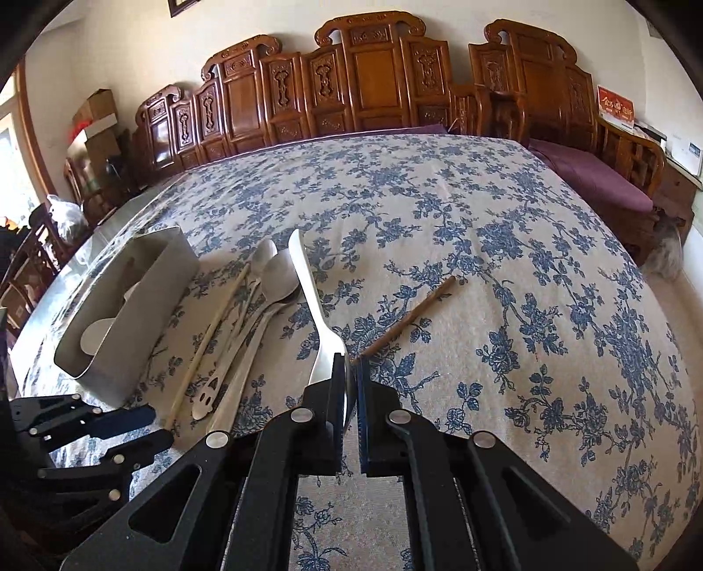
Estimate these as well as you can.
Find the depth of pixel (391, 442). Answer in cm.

roughly 7.2 centimeters

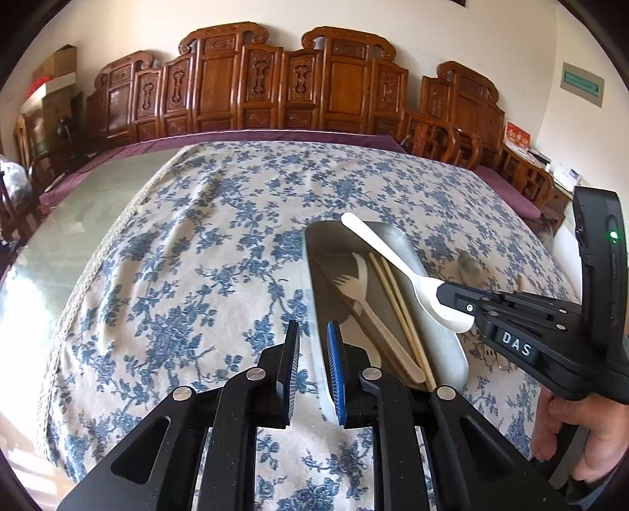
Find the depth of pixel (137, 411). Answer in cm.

roughly 14.7 centimeters

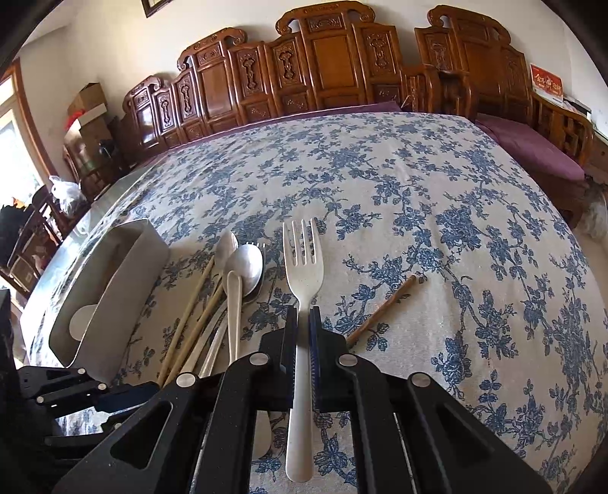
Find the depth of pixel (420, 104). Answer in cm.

roughly 61.7 centimeters

